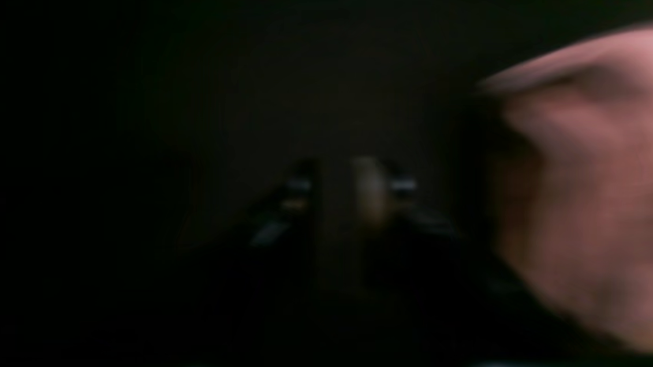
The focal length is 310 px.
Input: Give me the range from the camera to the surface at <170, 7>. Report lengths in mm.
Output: 168 mm
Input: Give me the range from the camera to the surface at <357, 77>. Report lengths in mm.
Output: 173 mm
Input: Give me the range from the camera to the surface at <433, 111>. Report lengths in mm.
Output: 175 mm
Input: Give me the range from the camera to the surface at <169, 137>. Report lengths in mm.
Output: 166 mm
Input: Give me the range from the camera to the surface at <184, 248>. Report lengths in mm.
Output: 164 mm
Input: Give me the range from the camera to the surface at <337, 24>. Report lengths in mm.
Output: 173 mm
